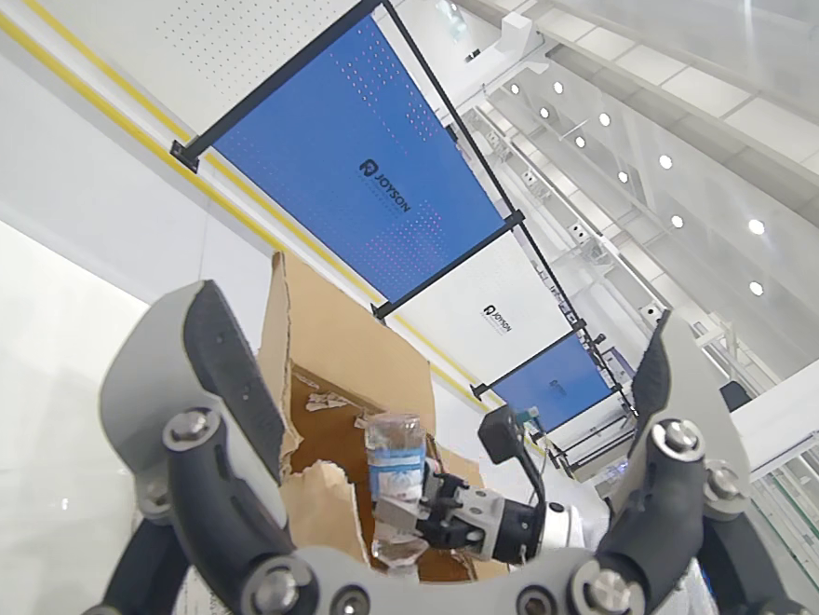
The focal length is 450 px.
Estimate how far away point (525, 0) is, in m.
10.240
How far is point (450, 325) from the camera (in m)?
3.310
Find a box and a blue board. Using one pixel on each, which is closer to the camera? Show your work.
Box: at (333, 367), depth ≈ 49.5 cm
Blue board: at (349, 149), depth ≈ 223.1 cm
Comparison: 49.5 < 223.1
Answer: box
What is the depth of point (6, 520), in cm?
29.4
